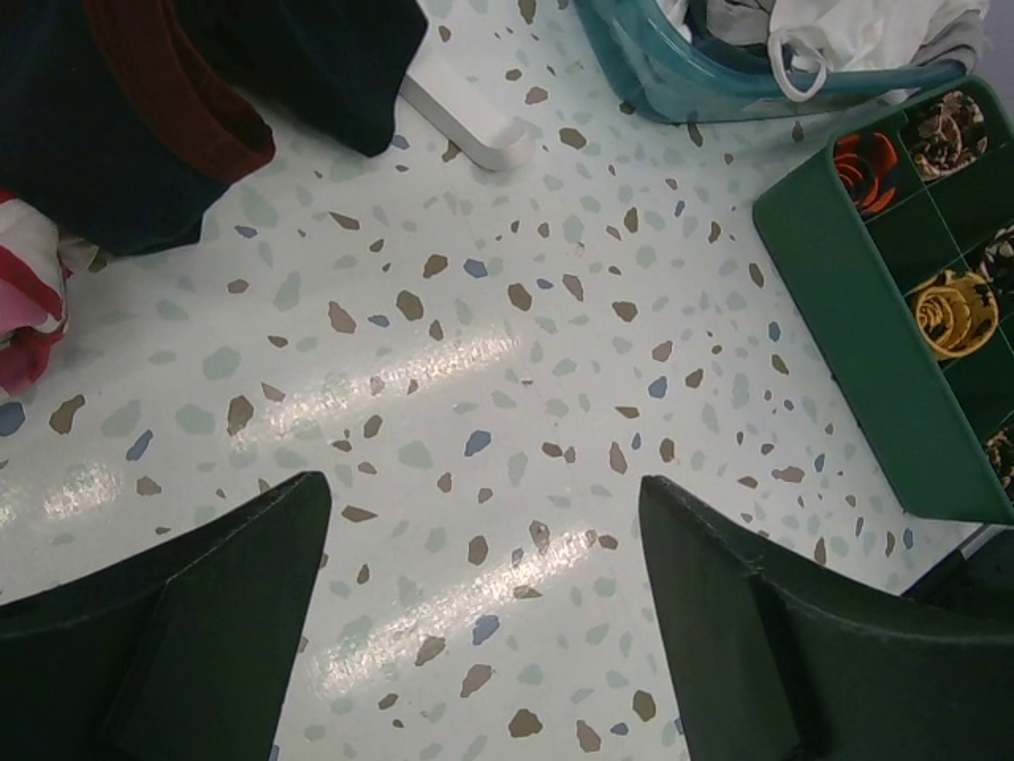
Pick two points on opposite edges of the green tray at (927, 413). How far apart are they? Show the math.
True span ≈ 27.2 cm
Edge pixels: (884, 111), (884, 473)
Span in the image = 473 - 111 = 362 px
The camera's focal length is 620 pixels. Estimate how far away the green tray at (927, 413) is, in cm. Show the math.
Distance from the camera = focal length * true span / span in the image = 620 * 27.2 / 362 = 46.6 cm
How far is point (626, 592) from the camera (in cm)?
37.9
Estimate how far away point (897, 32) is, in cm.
49.4
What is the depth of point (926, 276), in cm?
46.6
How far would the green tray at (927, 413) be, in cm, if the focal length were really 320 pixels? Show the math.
Distance from the camera = focal length * true span / span in the image = 320 * 27.2 / 362 = 24.0 cm
